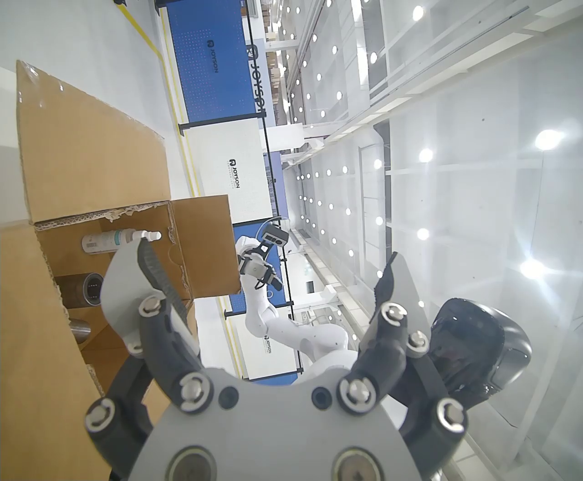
Find the distance between the spot at [420, 258] and the camera. (in feet)
15.1 feet
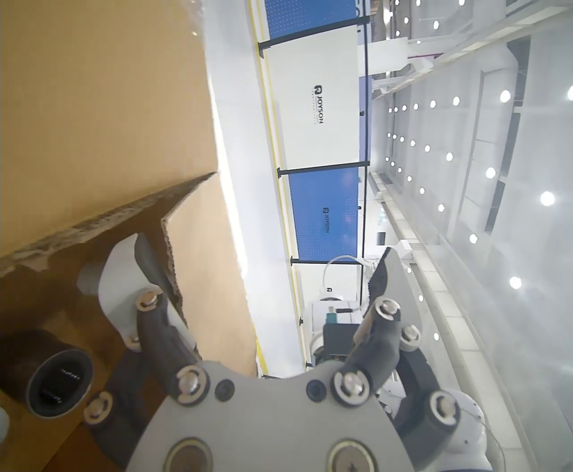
Find the distance between the spot at [506, 249] and the camera. (in feet)
12.5 feet
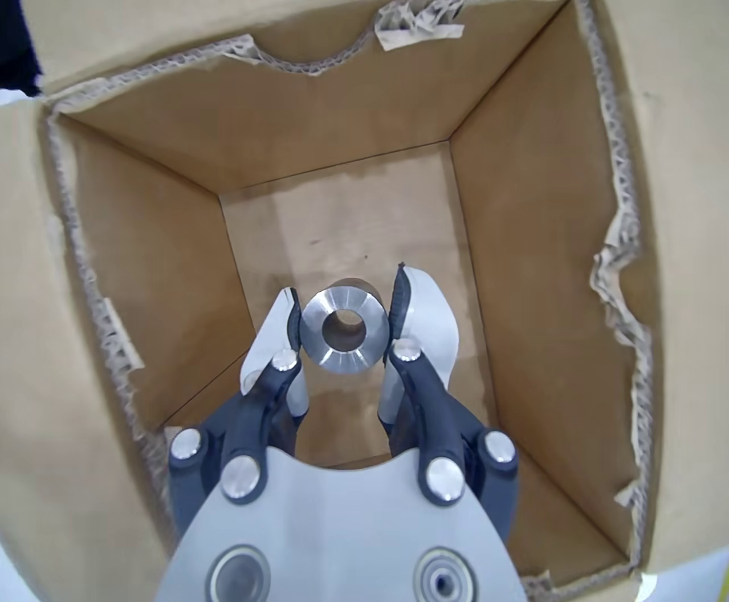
Find the distance between the spot at [180, 324] and the camera. (in feet)
0.5 feet
